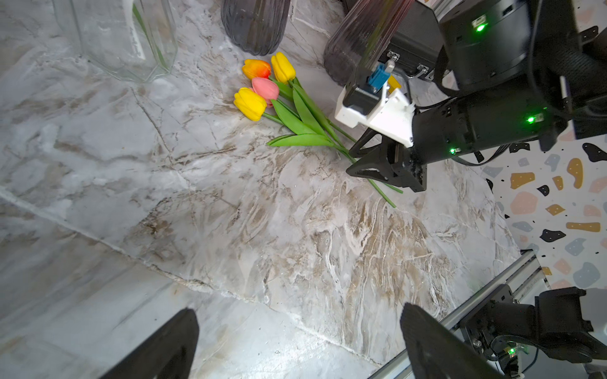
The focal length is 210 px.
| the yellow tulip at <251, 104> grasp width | 3.1 cm |
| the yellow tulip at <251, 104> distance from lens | 29.6 cm |
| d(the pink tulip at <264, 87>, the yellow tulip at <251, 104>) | 3.2 cm |
